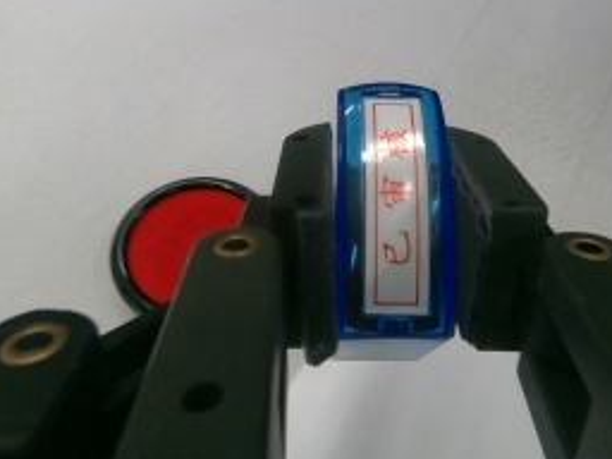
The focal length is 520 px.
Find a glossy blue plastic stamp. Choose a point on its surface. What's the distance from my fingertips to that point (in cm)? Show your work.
Where the fingertips would meet: at (371, 197), depth ≈ 10.8 cm
Glossy blue plastic stamp: at (393, 175), depth ≈ 9.9 cm
Forward = object depth - fingertip depth = 9.9 - 10.8 = -0.9 cm
Right of the fingertips ≈ 0.4 cm
Down from the fingertips ≈ -0.4 cm
Total distance = √(forward² + right² + down²) = √((-0.9)² + 0.4² + (-0.4)²) = 1.1 cm
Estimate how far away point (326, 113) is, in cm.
27.1
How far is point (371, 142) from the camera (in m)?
0.10
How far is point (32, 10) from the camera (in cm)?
28.3
